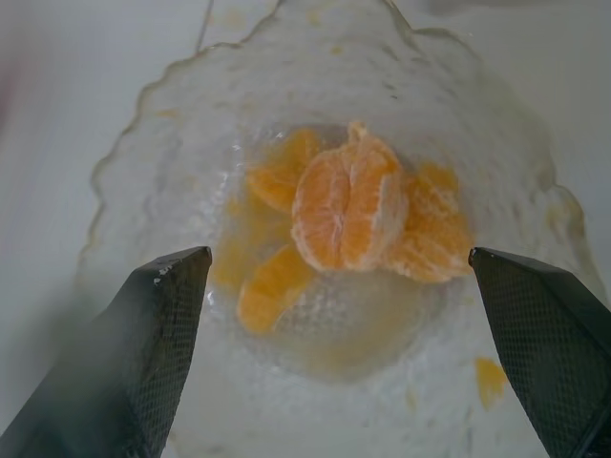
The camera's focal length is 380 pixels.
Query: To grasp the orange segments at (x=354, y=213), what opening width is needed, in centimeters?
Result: Around 4.7cm.
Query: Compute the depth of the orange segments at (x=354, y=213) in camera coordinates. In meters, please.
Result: Around 0.147m.
